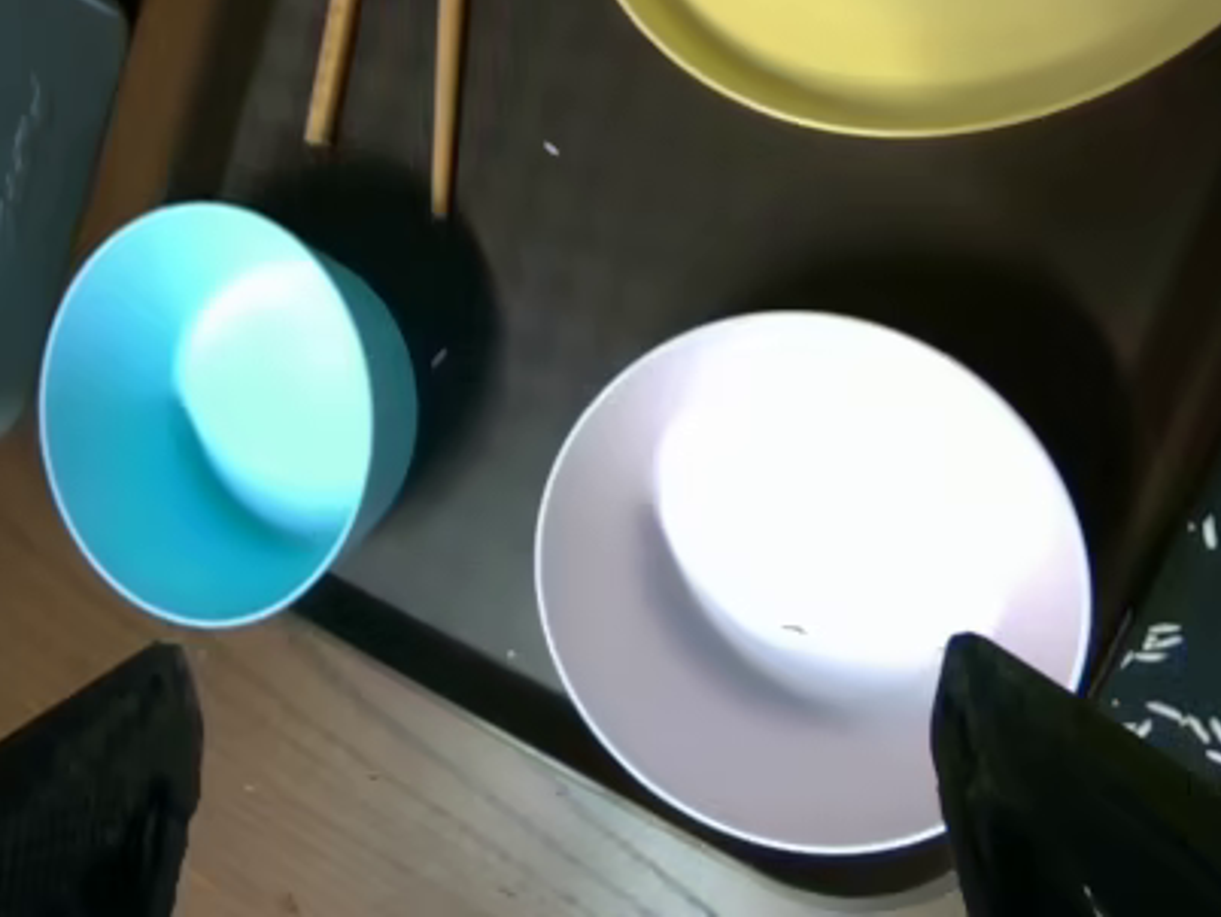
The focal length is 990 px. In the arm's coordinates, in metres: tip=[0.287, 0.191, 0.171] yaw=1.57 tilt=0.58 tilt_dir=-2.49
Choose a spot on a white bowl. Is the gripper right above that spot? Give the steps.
White bowl: at (809, 511)
Where the gripper would land: (796, 514)
Offset right in the picture: about 0.003 m
Offset up in the picture: about 0.001 m
Picture right, in the arm's axes = (cos(yaw), sin(yaw)) = (cos(1.57), sin(1.57)) = (0.001, 1.000)
Picture up, in the arm's axes = (-sin(yaw), cos(yaw)) = (-1.000, 0.001)
Move = offset right * picture right + offset up * picture up = 0.003 * (0.001, 1.000) + 0.001 * (-1.000, 0.001) = (-0.001, 0.003) m
New position = tip + move = (0.287, 0.191) + (-0.001, 0.003) = (0.286, 0.194) m
Length of the move = sqrt((-0.001)^2 + 0.003^2) = 0.003 m
Lined up (within 0.02 m)? 0.003 < 0.02, so yes
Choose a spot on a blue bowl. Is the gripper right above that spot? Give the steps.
Blue bowl: at (229, 371)
Where the gripper would land: (796, 514)
Offset right in the picture: about -0.184 m
Offset up in the picture: about 0.037 m
Picture right, in the arm's axes = (cos(yaw), sin(yaw)) = (cos(1.57), sin(1.57)) = (0.001, 1.000)
Picture up, in the arm's axes = (-sin(yaw), cos(yaw)) = (-1.000, 0.001)
Move = offset right * picture right + offset up * picture up = -0.184 * (0.001, 1.000) + 0.037 * (-1.000, 0.001) = (-0.037, -0.184) m
New position = tip + move = (0.287, 0.191) + (-0.037, -0.184) = (0.250, 0.007) m
Length of the move = sqrt((-0.037)^2 + (-0.184)^2) = 0.188 m
Lined up (within 0.02 m)? 0.188 >= 0.02, so no
